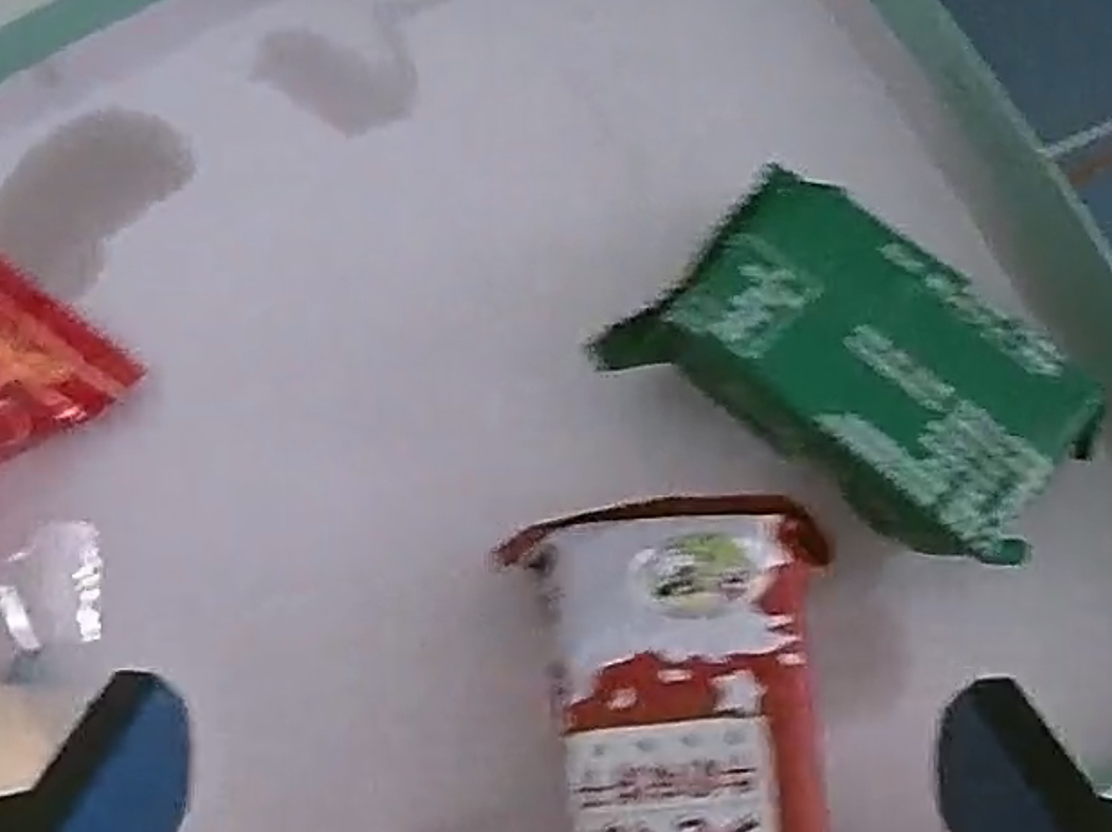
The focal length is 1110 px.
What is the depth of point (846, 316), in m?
0.181
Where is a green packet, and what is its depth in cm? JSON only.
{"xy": [808, 319], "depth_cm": 18.1}
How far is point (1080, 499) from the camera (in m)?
0.190
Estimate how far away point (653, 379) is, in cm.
20.8
